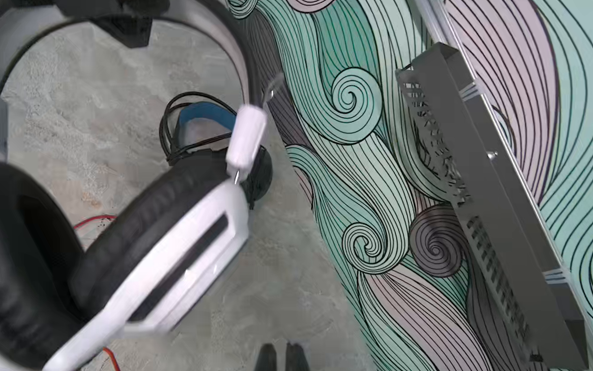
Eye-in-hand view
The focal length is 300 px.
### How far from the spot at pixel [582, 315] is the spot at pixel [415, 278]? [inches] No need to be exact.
Approx. 10 inches.

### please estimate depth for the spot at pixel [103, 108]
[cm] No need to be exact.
Approx. 46 centimetres.

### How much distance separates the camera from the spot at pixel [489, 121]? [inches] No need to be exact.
Approx. 18 inches.

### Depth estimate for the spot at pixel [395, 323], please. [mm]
Approx. 677 millimetres.

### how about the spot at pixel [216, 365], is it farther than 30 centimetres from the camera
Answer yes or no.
Yes.

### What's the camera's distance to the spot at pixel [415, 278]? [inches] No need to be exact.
Approx. 25 inches.

